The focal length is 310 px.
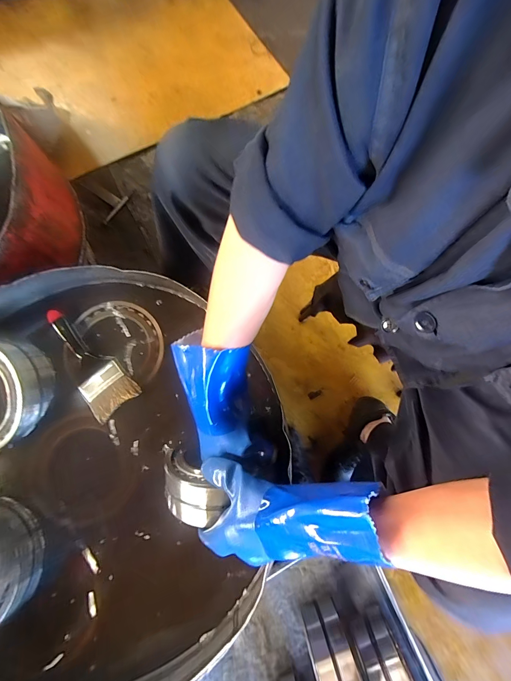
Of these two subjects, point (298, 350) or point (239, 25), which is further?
point (239, 25)

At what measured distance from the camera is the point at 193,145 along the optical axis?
360 mm

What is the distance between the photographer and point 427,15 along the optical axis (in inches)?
5.45

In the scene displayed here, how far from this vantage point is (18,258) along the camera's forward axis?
506 mm

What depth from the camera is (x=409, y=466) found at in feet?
1.238

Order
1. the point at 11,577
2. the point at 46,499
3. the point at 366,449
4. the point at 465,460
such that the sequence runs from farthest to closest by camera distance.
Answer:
the point at 366,449 > the point at 46,499 > the point at 11,577 > the point at 465,460

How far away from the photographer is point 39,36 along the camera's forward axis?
109.2cm

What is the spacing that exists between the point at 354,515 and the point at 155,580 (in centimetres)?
33.1

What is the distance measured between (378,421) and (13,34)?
5.842 feet

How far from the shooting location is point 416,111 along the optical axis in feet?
0.546

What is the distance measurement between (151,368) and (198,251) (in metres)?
0.209

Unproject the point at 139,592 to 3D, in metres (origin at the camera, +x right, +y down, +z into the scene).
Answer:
(-0.159, 0.347, 0.419)

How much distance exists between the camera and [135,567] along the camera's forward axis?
1.402ft

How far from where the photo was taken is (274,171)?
0.235 m

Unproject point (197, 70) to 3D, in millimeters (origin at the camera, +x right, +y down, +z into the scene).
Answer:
(-196, -915, 1033)

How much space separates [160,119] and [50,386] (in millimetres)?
934

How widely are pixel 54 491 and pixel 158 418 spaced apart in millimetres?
189

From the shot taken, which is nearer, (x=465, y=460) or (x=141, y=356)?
(x=465, y=460)

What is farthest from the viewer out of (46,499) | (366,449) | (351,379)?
(351,379)

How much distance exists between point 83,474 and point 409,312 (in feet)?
1.643

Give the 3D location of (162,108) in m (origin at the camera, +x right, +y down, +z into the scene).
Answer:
(-0.301, -0.748, 0.985)

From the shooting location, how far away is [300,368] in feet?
2.682

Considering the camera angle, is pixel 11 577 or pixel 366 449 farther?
pixel 366 449
